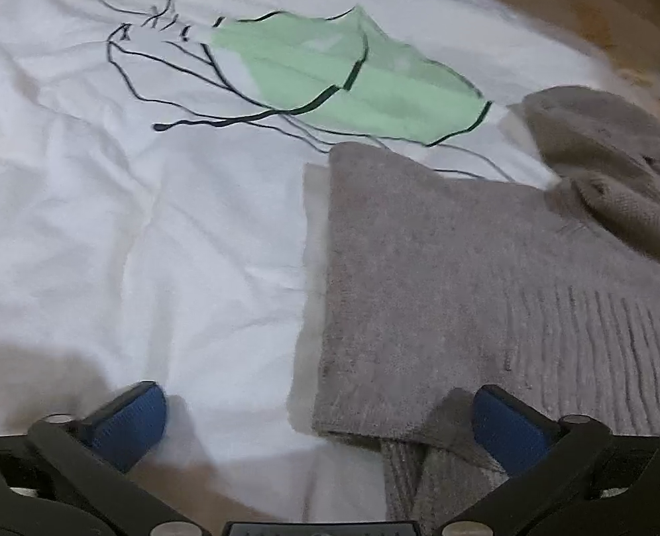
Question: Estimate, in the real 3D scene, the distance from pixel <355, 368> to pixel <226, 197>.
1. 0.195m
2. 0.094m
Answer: 2. 0.094m

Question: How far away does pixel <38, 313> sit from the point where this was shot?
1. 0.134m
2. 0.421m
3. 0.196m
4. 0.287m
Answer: 1. 0.134m

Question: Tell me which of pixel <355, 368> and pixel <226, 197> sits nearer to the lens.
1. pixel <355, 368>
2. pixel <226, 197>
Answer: 1. pixel <355, 368>

